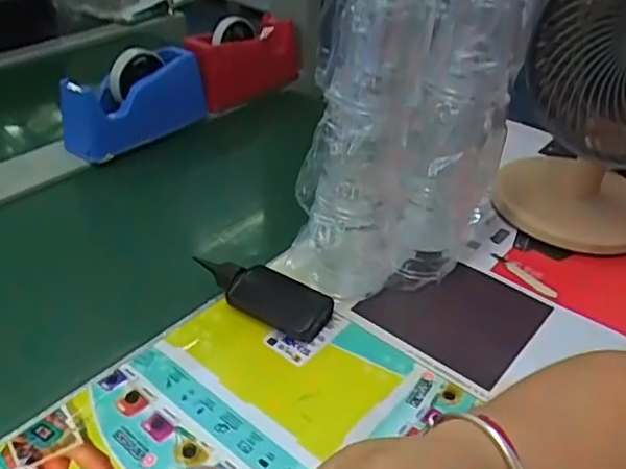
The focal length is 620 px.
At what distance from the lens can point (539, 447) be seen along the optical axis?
350mm

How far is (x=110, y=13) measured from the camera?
4.019 feet

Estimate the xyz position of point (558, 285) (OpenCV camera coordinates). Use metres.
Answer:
(0.253, 0.052, 0.641)

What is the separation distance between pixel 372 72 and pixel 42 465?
14.62 inches

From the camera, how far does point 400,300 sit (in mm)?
612

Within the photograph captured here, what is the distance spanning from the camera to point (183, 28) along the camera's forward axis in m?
1.24

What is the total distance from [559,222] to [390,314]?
30.3cm

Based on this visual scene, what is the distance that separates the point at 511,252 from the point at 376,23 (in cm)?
33.2

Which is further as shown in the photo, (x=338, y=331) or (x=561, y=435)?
(x=338, y=331)

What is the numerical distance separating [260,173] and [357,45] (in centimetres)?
51.2

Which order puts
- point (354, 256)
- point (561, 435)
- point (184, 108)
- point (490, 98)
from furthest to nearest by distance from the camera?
point (184, 108) > point (354, 256) > point (490, 98) > point (561, 435)

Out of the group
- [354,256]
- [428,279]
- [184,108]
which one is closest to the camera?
[354,256]

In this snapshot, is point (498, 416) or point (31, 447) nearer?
point (498, 416)

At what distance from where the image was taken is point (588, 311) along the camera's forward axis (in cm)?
65.8

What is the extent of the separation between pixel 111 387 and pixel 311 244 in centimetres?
20.8

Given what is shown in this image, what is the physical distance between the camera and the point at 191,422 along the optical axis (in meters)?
0.48

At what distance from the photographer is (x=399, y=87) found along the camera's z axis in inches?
19.52

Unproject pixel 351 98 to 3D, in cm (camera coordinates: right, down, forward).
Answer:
(2.9, -10.5, 47.9)

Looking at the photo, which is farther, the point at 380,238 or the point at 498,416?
the point at 380,238

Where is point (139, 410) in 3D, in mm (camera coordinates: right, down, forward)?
(-137, 138, 490)

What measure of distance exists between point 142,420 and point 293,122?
50.0 centimetres

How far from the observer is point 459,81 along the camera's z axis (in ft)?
1.67

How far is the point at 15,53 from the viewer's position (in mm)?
1117
